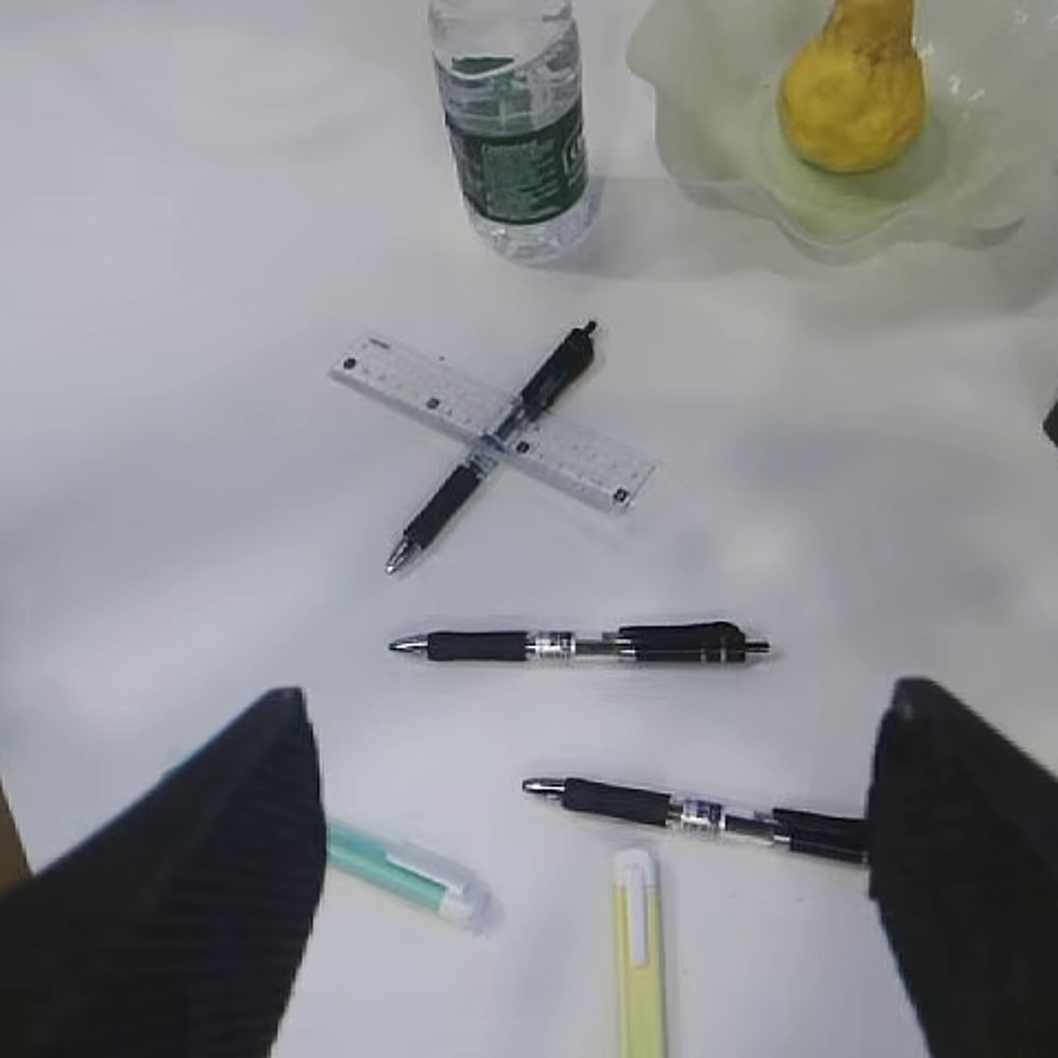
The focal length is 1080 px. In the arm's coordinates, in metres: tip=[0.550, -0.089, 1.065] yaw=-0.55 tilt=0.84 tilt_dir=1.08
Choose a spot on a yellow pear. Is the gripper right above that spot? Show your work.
Yellow pear: at (851, 100)
Going straight down, the gripper lands at: (627, 880)
Error right in the picture ≈ 0.109 m
Error up in the picture ≈ 0.326 m
Picture right, in the arm's axes = (cos(yaw), sin(yaw)) = (cos(-0.55), sin(-0.55)) = (0.853, -0.523)
Picture up, in the arm's axes = (-sin(yaw), cos(yaw)) = (0.523, 0.853)
Move = error right × picture right + error up × picture up = 0.109 × (0.853, -0.523) + 0.326 × (0.523, 0.853) = (0.263, 0.221) m
Target = tip + move = (0.550, -0.089) + (0.263, 0.221) = (0.813, 0.132) m
Distance to move = √(0.263² + 0.221²) = 0.344 m
Lined up (within 0.02 m)? 0.344 ≥ 0.02, so no
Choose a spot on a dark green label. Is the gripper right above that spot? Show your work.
Dark green label: at (523, 177)
Going straight down, the gripper lands at: (627, 880)
Error right in the picture ≈ -0.037 m
Error up in the picture ≈ 0.285 m
Picture right, in the arm's axes = (cos(yaw), sin(yaw)) = (cos(-0.55), sin(-0.55)) = (0.853, -0.523)
Picture up, in the arm's axes = (-sin(yaw), cos(yaw)) = (0.523, 0.853)
Move = error right × picture right + error up × picture up = -0.037 × (0.853, -0.523) + 0.285 × (0.523, 0.853) = (0.117, 0.262) m
Target = tip + move = (0.550, -0.089) + (0.117, 0.262) = (0.667, 0.173) m
Distance to move = √(0.117² + 0.262²) = 0.287 m
Lined up (within 0.02 m)? 0.287 ≥ 0.02, so no
